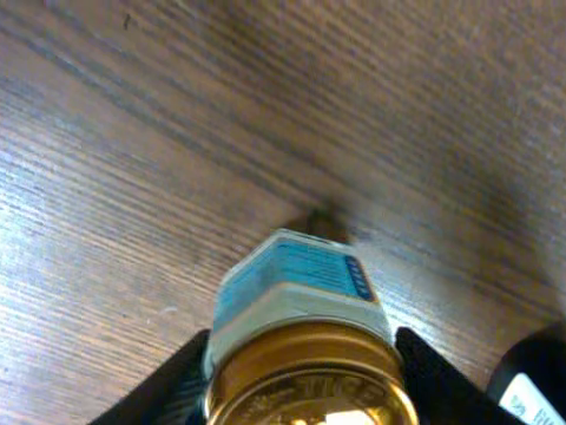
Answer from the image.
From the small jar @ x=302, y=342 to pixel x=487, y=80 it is 0.081 m.
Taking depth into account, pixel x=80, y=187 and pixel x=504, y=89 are 0.115 m apart.
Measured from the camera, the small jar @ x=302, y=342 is 0.066 m away.
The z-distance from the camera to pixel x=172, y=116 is 0.099 m.
